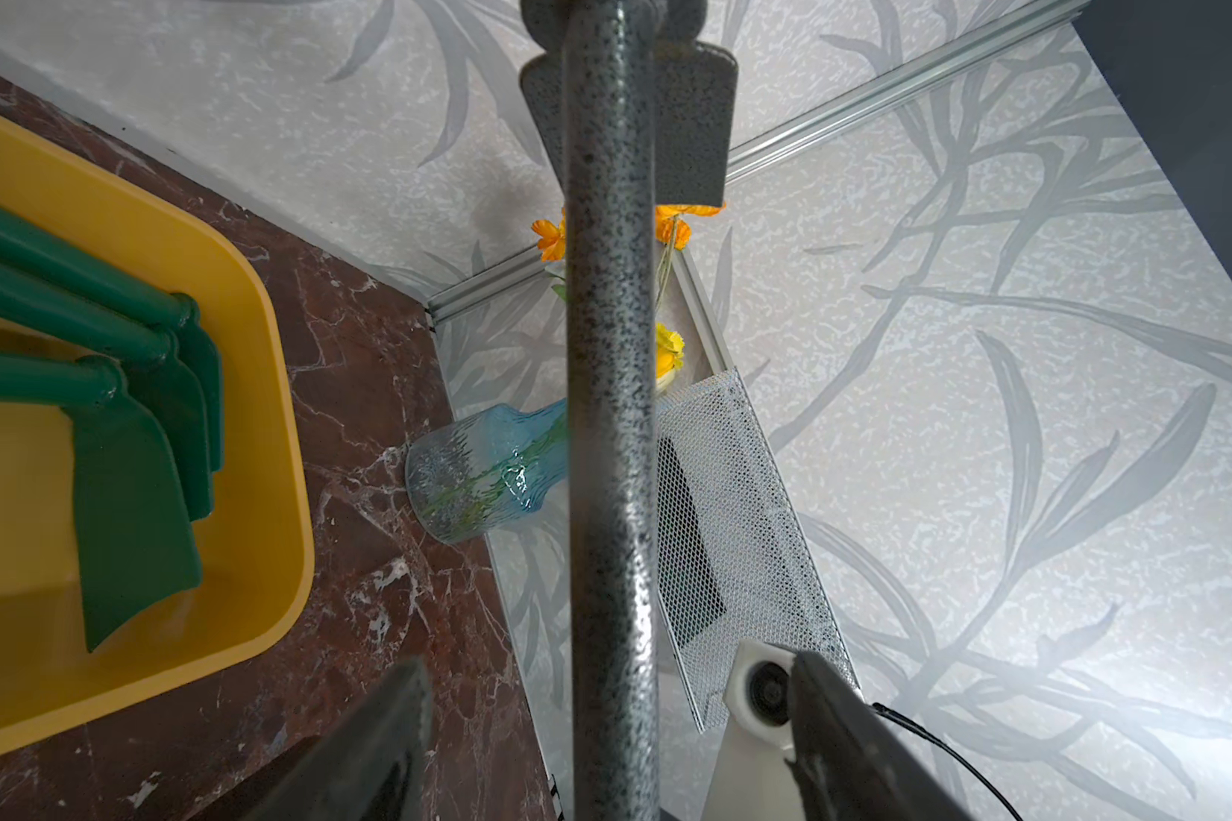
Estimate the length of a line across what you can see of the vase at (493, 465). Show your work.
True span ≈ 11.5 cm
Edges: (474, 415), (514, 518)
Apparent span = √((514 − 474)² + (518 − 415)²) = 110 px
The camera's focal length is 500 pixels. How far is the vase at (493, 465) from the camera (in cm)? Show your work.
Distance = focal length × true span / apparent span = 500 × 11.5 / 110 = 52.3 cm
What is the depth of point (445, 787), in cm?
44.6
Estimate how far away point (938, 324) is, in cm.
65.7
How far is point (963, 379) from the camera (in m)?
0.64
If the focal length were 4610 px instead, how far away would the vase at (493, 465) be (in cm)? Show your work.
Distance = focal length × true span / apparent span = 4610 × 11.5 / 110 = 482.0 cm
